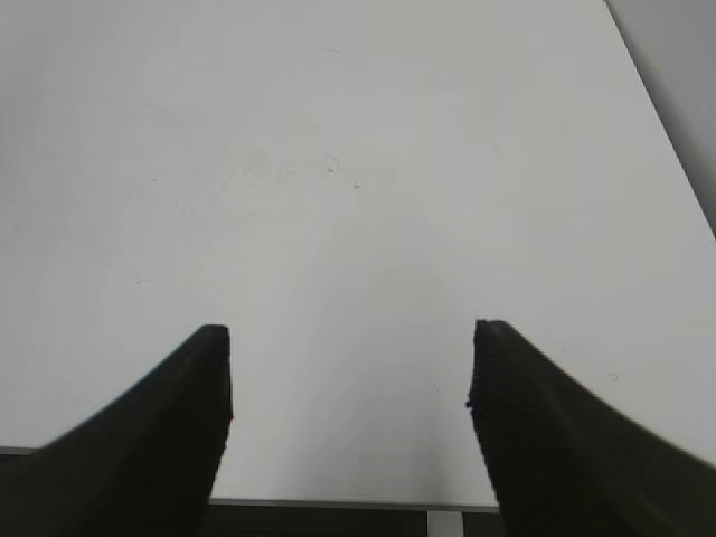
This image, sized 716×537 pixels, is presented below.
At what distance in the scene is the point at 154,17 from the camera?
0.586 meters

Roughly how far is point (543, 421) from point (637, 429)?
1.3 cm

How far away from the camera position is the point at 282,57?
0.562m

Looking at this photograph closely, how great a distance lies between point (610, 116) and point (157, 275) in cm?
44.5

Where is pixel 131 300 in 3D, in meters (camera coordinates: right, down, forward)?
(-0.159, 0.036, 0.384)

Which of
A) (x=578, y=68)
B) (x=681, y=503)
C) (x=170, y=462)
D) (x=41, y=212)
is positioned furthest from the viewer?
(x=578, y=68)

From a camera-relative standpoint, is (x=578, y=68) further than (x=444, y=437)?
Yes

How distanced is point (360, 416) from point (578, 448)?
28.6 cm

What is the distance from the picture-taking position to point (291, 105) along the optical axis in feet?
1.706

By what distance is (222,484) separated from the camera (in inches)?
12.50

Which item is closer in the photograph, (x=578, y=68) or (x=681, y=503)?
(x=681, y=503)

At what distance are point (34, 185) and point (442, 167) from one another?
0.335 m

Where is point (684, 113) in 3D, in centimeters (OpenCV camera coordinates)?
(32.1, -13.4, 55.0)

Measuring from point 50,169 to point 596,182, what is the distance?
0.461m

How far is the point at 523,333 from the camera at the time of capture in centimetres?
39.0

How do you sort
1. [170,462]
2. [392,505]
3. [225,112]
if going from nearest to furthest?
[170,462]
[392,505]
[225,112]

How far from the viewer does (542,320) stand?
398mm

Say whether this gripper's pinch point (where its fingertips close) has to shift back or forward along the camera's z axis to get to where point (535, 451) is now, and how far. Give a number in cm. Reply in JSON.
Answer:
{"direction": "back", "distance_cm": 3.4}

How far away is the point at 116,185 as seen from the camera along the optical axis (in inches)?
17.53

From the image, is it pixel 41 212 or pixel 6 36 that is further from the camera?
pixel 6 36

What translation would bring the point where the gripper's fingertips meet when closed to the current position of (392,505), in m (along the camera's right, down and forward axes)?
(0.019, 0.124, 0.199)

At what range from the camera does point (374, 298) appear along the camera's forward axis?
15.72 inches

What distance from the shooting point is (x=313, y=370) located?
1.189 ft

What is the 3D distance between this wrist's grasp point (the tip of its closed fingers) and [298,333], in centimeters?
26.2

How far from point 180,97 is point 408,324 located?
0.307m

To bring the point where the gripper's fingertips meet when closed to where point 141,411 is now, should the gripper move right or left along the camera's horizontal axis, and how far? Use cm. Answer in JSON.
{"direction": "left", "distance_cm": 3.2}

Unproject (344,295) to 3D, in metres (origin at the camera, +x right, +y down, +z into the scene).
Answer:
(-0.012, 0.035, 0.399)
